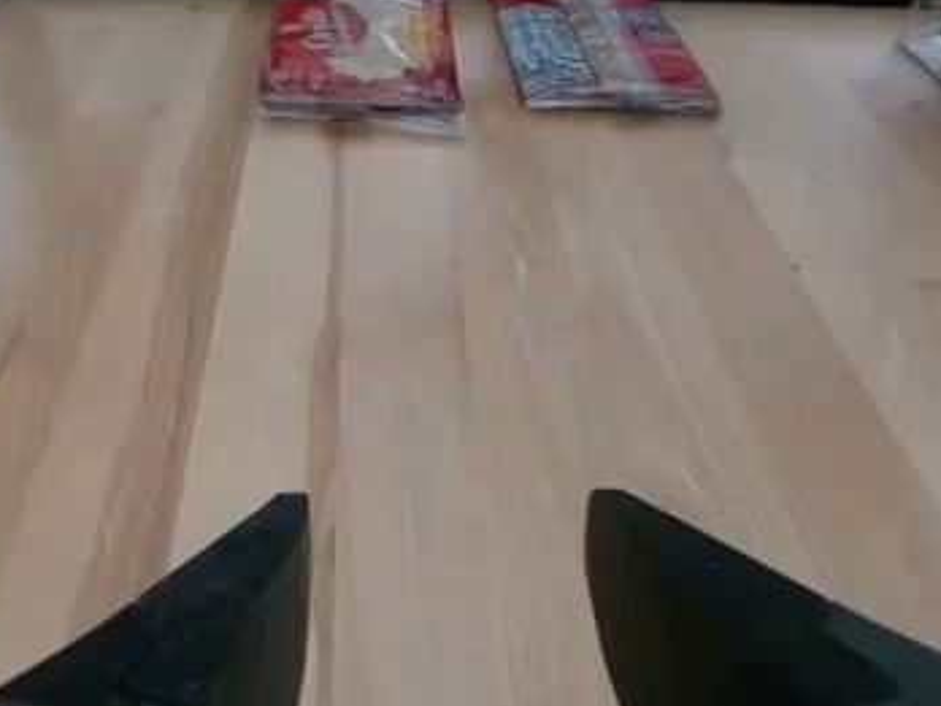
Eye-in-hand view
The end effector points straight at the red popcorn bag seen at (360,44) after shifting 1.3 cm to the left and 5.7 cm up.
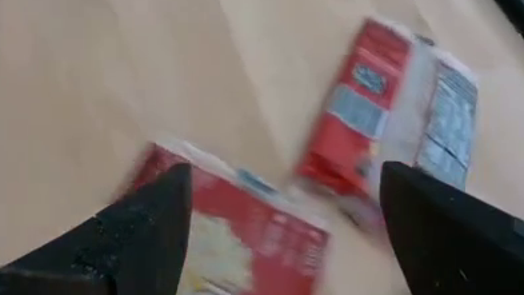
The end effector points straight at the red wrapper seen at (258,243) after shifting 0.4 cm to the left and 7.7 cm down.
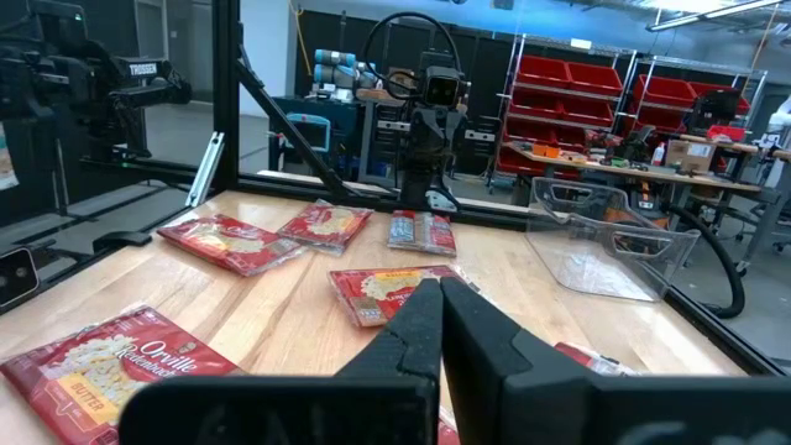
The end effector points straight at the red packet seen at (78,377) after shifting 23.4 cm to the left and 14.2 cm down.
